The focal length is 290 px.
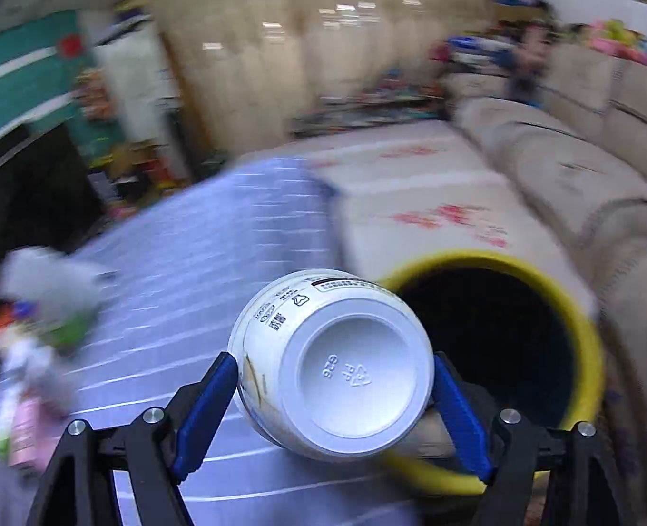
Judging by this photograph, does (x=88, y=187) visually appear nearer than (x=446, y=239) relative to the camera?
No

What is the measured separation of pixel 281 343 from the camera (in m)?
0.086

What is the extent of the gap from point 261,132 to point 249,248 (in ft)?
8.790

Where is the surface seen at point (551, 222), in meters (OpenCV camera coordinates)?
(0.852, -0.170, 0.849)

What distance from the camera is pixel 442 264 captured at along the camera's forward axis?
287 mm

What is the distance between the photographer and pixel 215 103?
2.392 metres

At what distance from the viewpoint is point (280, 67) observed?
222.8cm

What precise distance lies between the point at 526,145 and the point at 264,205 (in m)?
1.186

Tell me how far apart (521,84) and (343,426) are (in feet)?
7.097

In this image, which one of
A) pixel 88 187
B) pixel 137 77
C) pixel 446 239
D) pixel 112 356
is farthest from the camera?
pixel 137 77

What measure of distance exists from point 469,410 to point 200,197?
0.419m

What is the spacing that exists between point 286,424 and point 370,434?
27 mm

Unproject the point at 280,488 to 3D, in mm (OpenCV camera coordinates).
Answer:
(-25, 125, 127)

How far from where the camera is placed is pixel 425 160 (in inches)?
59.82

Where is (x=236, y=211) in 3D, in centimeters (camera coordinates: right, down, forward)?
(-11.1, -6.7, 36.1)

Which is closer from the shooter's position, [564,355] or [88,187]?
[564,355]

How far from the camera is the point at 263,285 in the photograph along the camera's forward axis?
250mm

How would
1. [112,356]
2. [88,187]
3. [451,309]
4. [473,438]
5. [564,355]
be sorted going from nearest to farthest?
[473,438] → [564,355] → [112,356] → [451,309] → [88,187]

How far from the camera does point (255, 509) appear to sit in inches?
4.66

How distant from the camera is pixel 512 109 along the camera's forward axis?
3.939 ft

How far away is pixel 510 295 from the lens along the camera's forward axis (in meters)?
0.268

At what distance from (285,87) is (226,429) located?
2816mm

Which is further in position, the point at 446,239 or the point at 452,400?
the point at 446,239
